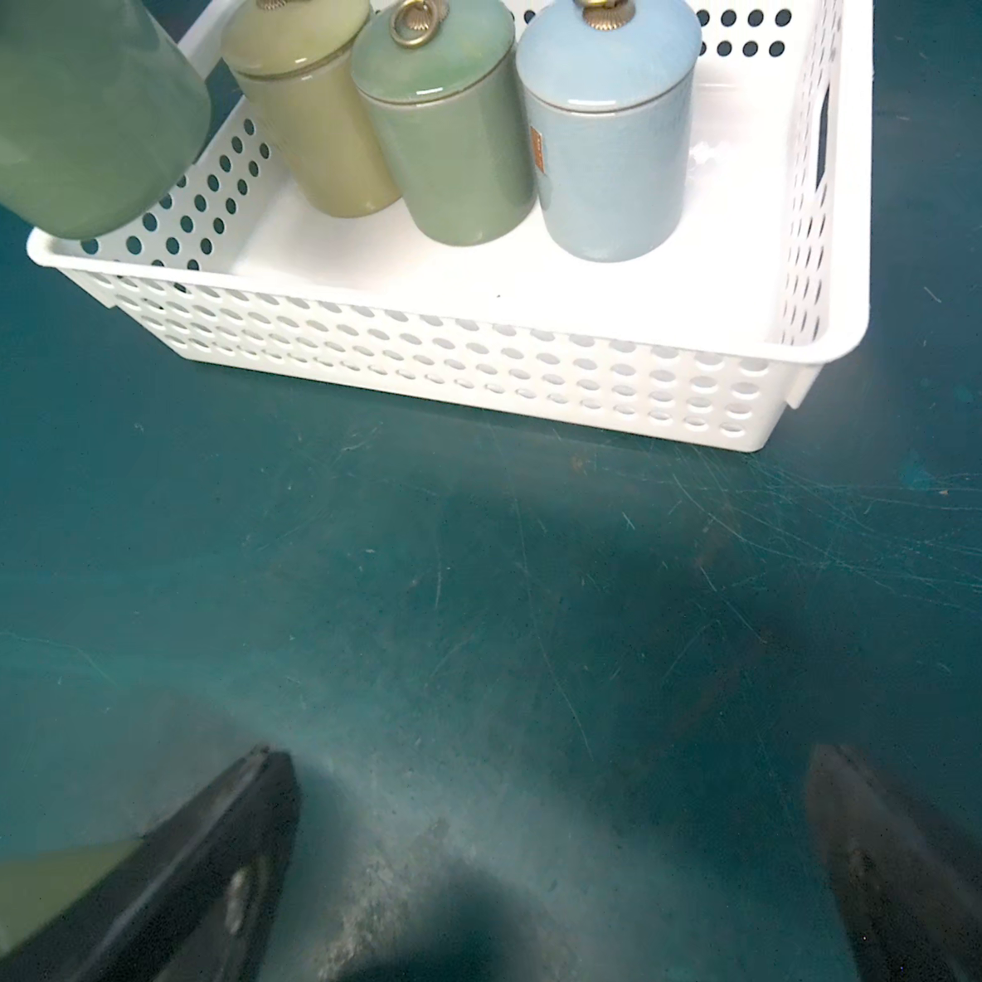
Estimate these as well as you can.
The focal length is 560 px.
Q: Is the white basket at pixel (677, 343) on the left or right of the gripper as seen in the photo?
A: right
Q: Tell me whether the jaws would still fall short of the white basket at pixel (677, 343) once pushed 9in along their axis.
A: nope
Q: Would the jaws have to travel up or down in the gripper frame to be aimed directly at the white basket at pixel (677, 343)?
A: up
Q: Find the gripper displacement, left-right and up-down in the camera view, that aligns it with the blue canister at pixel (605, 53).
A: right by 1.0in; up by 5.2in
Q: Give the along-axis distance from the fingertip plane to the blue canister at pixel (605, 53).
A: 8.8in
